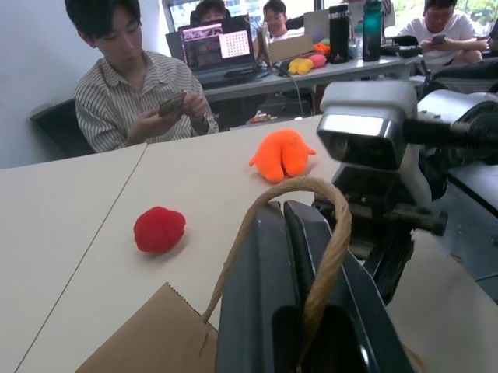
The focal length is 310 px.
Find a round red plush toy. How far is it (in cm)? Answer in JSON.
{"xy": [159, 227], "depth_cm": 37.6}
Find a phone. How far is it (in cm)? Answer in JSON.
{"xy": [173, 102], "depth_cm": 83.4}
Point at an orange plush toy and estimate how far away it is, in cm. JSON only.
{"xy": [282, 153], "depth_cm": 49.8}
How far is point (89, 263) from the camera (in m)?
0.393
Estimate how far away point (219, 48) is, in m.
1.180
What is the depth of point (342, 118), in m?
0.161
